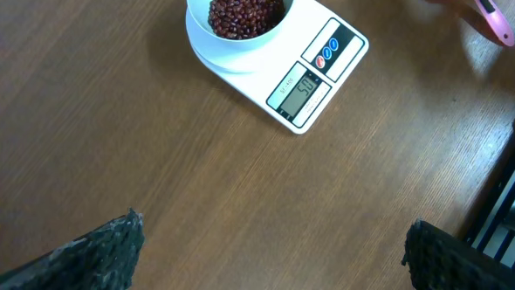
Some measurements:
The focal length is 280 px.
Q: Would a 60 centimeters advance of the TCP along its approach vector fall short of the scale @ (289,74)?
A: no
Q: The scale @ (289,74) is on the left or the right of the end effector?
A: right
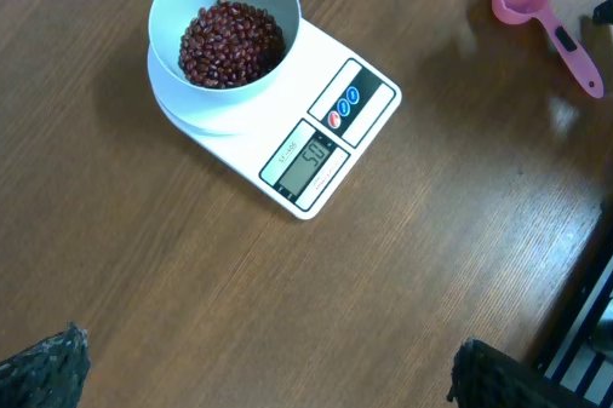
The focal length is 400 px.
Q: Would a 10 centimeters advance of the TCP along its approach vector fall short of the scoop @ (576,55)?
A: yes
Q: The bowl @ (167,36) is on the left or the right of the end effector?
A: left
